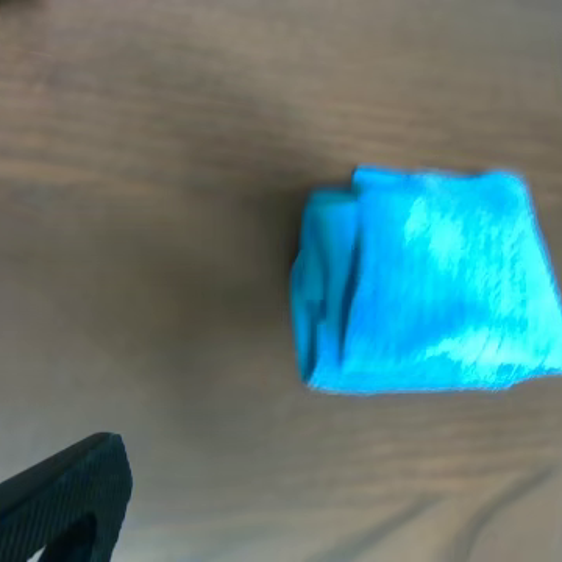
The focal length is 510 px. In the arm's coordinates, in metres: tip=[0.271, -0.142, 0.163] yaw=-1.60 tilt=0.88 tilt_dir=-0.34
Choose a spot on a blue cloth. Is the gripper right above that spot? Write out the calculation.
Blue cloth: pixel (430, 314)
Spot straight below the gripper: (227, 467)
Offset right in the picture: about 0.094 m
Offset up in the picture: about 0.079 m
Picture right, in the arm's axes = (cos(yaw), sin(yaw)) = (cos(-1.60), sin(-1.60)) = (-0.029, -1.000)
Picture up, in the arm's axes = (-sin(yaw), cos(yaw)) = (1.000, -0.029)
Move = offset right * picture right + offset up * picture up = 0.094 * (-0.029, -1.000) + 0.079 * (1.000, -0.029) = (0.076, -0.096) m
New position = tip + move = (0.271, -0.142) + (0.076, -0.096) = (0.347, -0.238) m
Distance to move = sqrt(0.076^2 + (-0.096)^2) = 0.122 m
Lined up (within 0.02 m)? 0.122 >= 0.02, so no
